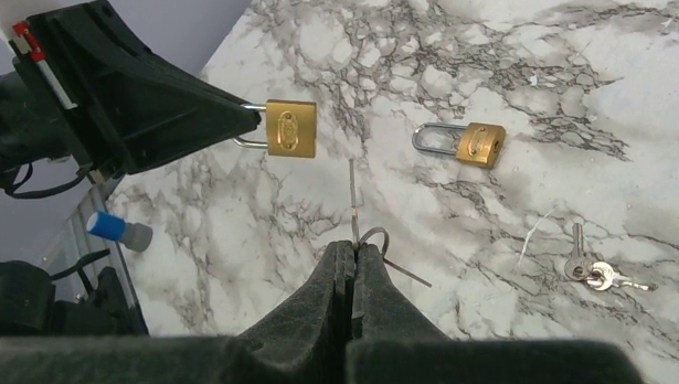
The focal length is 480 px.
How far are the surface at (405, 308) and the thin silver key seen at (351, 195) from each other? Use a full sentence.
The real-world distance between the surface at (405, 308) and the thin silver key seen at (351, 195) is approximately 30.8 cm.
How far are the surface at (316, 190) and the surface at (352, 159) from each other? Use a full sentence.
The real-world distance between the surface at (316, 190) and the surface at (352, 159) is approximately 4.4 cm.
How far are the surface at (389, 107) and the surface at (613, 222) from each other? Use a full sentence.
The real-world distance between the surface at (389, 107) and the surface at (613, 222) is approximately 20.9 cm.
How far are the surface at (137, 12) and the surface at (304, 211) from each other? Use a full sentence.
The real-world distance between the surface at (137, 12) and the surface at (304, 211) is approximately 42.3 cm.
When you look at this photo, can you tell me which of the two, the surface at (352, 159) or the surface at (137, 12), is positioned farther away from the camera that took it? Use a full sentence.
Of the surface at (352, 159) and the surface at (137, 12), the more remote from the camera is the surface at (137, 12).
Depth-wise, how much farther is the surface at (304, 211) than the surface at (405, 308)? Use a full sentence.
Measured from the camera, the surface at (304, 211) sits behind the surface at (405, 308) by 33.8 cm.
Who is nearer to the camera, the thin silver key seen at (351, 195) or the surface at (613, 222)? Use a full sentence.
Of the thin silver key seen at (351, 195) and the surface at (613, 222), nearest the camera position is the surface at (613, 222).
